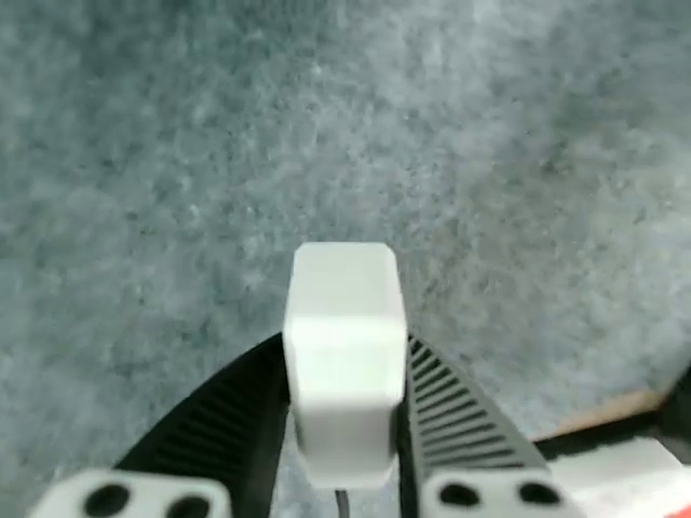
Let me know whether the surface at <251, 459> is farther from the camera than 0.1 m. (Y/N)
N.
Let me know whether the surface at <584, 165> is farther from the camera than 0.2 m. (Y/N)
N.
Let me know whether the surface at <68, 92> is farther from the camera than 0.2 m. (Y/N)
N.
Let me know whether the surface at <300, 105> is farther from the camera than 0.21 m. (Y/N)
N.
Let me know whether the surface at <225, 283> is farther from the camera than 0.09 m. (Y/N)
Y.
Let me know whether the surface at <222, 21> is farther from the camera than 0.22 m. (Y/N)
N.
